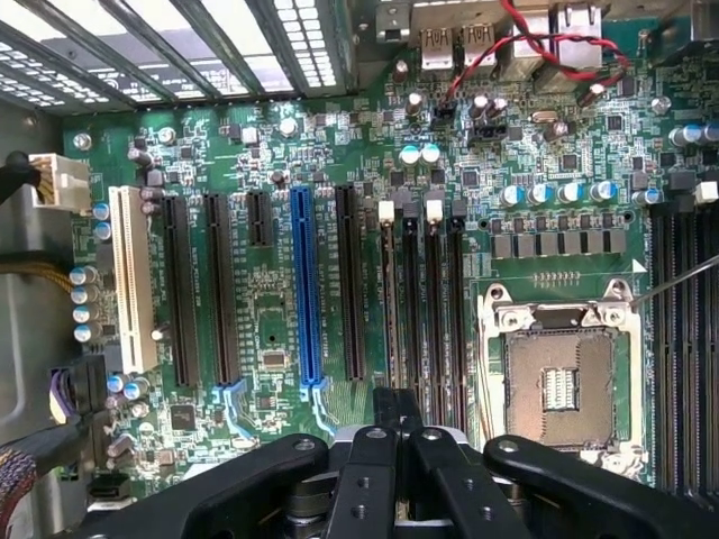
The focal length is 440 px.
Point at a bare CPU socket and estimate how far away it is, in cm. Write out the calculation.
Position in the image: (557, 382)
Opposite edges: (508, 389), (611, 389)
Apparent size = 611 - 508 = 103 px
True size ≈ 4.8 cm
Distance from the camera = focal length × true size / apparent size = 440 × 4.8 / 103 = 20.5 cm
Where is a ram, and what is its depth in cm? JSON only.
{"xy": [390, 303], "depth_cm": 20.7}
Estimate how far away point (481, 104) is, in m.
0.191
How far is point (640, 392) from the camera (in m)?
0.206
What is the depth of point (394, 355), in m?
0.208
